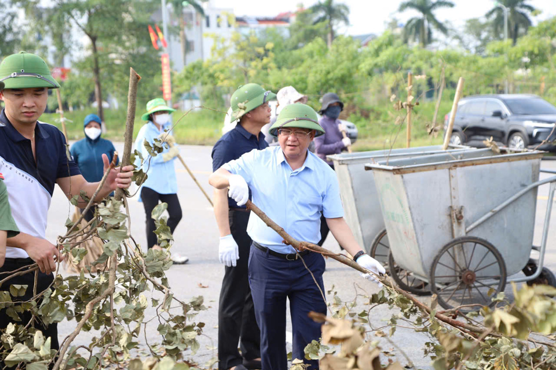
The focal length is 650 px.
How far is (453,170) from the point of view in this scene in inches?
208

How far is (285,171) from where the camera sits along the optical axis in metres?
3.56

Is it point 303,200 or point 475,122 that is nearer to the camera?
point 303,200

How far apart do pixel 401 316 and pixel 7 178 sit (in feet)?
7.20

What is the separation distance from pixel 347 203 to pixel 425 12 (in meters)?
56.3

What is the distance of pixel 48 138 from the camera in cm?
332

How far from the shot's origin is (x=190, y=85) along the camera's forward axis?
37750 millimetres

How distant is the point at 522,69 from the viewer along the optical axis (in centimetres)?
2922

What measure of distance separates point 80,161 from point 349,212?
3172 millimetres

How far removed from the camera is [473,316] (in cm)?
384

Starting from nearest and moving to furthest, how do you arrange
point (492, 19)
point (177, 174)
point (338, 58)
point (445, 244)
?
point (445, 244), point (177, 174), point (338, 58), point (492, 19)

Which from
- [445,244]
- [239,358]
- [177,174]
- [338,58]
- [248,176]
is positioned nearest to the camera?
[248,176]

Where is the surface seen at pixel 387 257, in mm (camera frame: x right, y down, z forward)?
(1078, 717, 6449)

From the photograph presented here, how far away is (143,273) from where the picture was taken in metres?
3.24

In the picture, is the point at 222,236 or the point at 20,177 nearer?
the point at 20,177

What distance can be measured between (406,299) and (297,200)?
0.77 m

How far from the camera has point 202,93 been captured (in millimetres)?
38531

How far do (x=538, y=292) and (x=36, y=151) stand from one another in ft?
8.17

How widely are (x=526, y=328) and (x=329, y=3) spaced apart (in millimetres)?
61592

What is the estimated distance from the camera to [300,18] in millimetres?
62281

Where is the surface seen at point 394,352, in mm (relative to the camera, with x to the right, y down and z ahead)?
(832, 1195, 4656)

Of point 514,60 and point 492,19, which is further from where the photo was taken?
point 492,19

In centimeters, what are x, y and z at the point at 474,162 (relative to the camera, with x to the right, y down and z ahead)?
(160, -18, 532)
